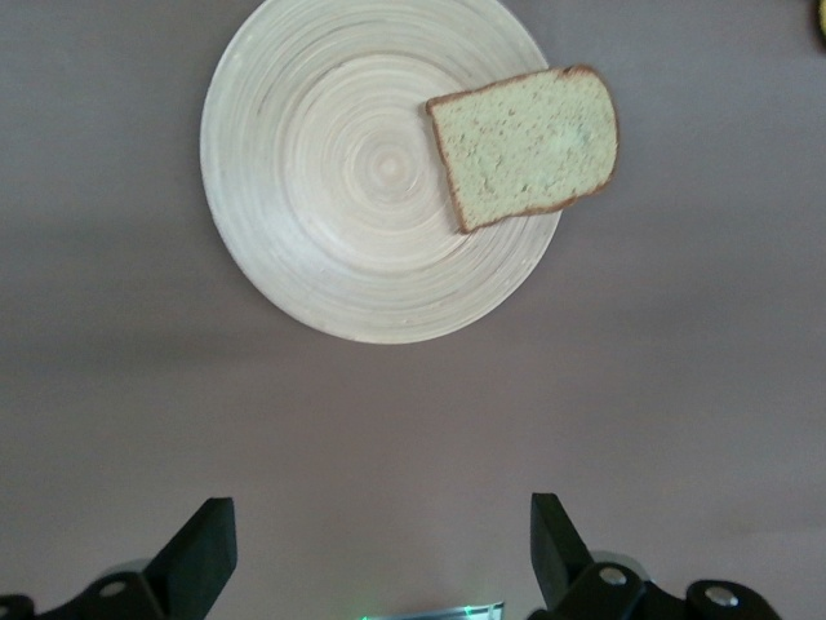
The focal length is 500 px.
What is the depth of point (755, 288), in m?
0.542
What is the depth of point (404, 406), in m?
0.523
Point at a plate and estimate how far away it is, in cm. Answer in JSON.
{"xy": [325, 184], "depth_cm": 43.4}
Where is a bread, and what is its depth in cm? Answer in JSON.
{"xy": [529, 142], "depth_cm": 41.1}
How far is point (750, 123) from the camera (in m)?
0.480
